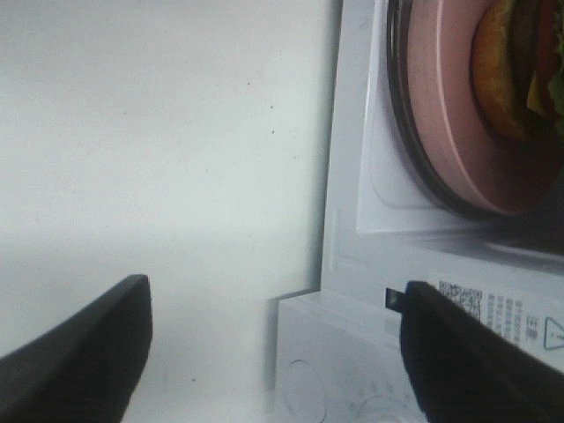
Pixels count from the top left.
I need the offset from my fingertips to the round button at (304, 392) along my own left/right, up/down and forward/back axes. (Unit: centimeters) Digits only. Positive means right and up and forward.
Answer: [+1.3, -11.0, +8.1]
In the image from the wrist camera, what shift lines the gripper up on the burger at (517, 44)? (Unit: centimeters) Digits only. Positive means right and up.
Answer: [+14.8, +6.1]
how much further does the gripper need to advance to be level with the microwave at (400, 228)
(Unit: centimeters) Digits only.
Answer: 15.9
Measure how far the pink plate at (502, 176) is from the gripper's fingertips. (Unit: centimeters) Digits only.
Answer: 24.2
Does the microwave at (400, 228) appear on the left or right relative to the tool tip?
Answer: right
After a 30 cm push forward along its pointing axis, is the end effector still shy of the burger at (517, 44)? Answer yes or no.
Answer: No
